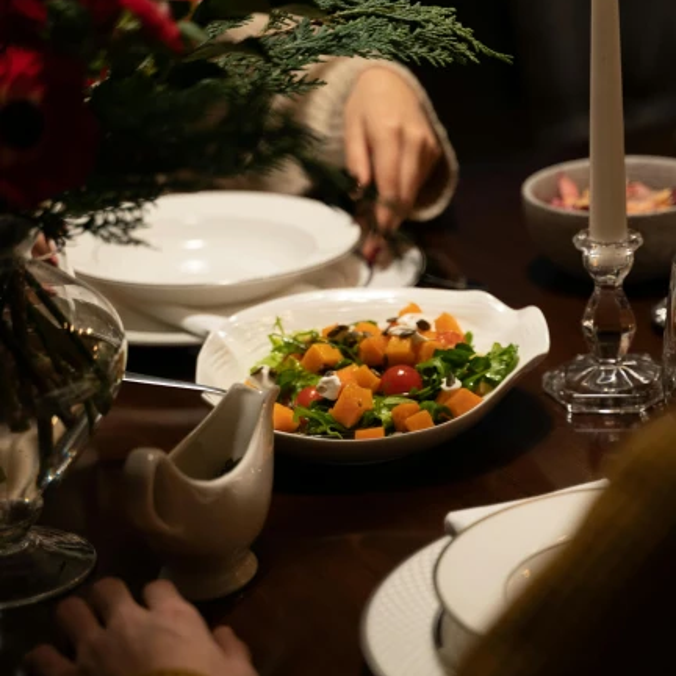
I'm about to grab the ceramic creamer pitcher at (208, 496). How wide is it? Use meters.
~0.08 meters.
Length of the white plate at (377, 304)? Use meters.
~0.24 meters.
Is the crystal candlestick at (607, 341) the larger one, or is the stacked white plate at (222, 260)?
The stacked white plate.
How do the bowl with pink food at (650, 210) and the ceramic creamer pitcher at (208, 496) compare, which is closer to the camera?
The ceramic creamer pitcher.
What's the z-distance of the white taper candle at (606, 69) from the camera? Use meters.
~1.37 meters.
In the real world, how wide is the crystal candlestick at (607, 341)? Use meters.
~0.08 meters.
